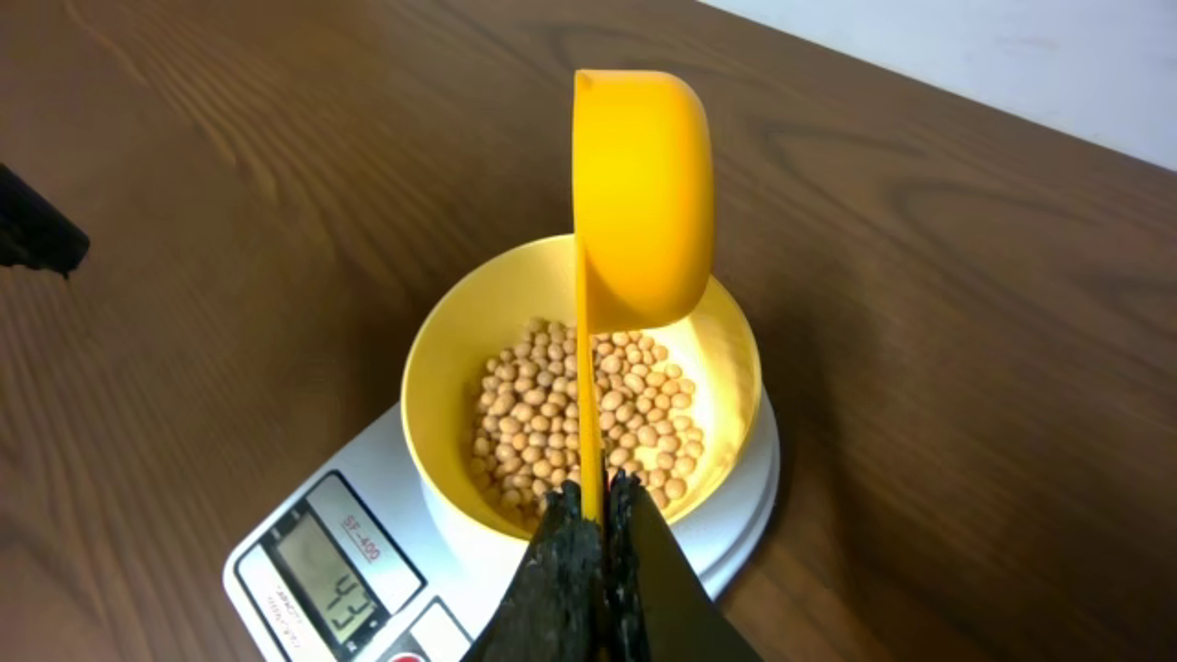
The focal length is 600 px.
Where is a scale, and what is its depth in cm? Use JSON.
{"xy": [357, 582], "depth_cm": 23.0}
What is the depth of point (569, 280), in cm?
24.0
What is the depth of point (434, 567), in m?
0.227
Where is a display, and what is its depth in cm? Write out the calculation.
Pixel: (320, 569)
Endpoints: (305, 592), (348, 563)
Span in pixels = sqrt((348 - 305)^2 + (592 - 563)^2) = 52 px
Physical span: about 2.0 cm
Depth = focal length * physical span / span in pixels = 600 * 2.0 / 52 = 23.1 cm
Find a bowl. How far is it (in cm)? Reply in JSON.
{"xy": [521, 287], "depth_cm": 23.9}
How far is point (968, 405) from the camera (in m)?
0.267
